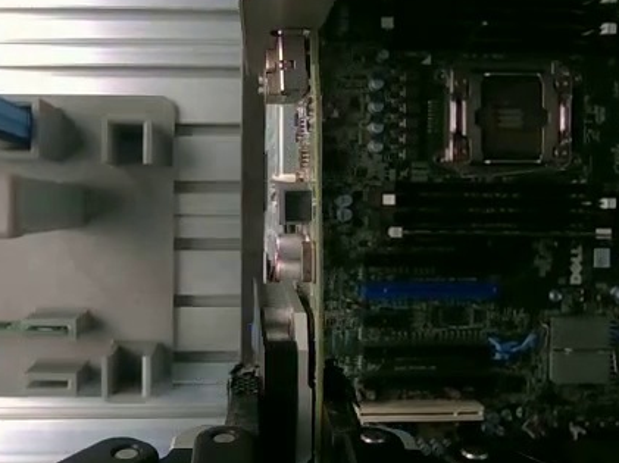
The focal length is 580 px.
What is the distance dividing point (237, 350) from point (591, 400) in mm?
250

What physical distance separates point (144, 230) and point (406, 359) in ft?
0.659

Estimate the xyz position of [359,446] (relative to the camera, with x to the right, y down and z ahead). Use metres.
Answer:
(0.009, 0.039, 0.106)

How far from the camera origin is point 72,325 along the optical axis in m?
0.367

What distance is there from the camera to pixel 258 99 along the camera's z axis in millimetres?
384

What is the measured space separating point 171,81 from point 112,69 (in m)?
0.042

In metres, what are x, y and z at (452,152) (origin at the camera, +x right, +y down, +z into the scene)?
(0.095, -0.053, 0.396)

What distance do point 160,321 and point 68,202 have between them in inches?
4.07

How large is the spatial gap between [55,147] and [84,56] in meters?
0.069

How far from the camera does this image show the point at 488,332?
1.344ft

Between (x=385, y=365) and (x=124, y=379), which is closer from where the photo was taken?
(x=124, y=379)

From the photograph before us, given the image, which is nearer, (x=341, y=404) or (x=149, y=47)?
(x=341, y=404)

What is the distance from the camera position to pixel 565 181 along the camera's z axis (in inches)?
16.09

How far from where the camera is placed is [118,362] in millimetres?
376

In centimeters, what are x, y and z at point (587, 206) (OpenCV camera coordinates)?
(18.9, -1.7, 40.9)

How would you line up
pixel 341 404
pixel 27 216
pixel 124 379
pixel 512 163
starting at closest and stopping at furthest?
pixel 341 404, pixel 27 216, pixel 124 379, pixel 512 163

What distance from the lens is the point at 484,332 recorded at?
0.409m

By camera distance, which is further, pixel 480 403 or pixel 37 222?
pixel 480 403

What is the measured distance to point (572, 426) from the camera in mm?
420

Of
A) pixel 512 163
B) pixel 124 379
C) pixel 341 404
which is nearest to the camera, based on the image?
pixel 341 404

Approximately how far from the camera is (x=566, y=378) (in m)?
0.413

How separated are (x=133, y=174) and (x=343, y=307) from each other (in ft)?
0.561

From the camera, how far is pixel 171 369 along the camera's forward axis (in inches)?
15.93
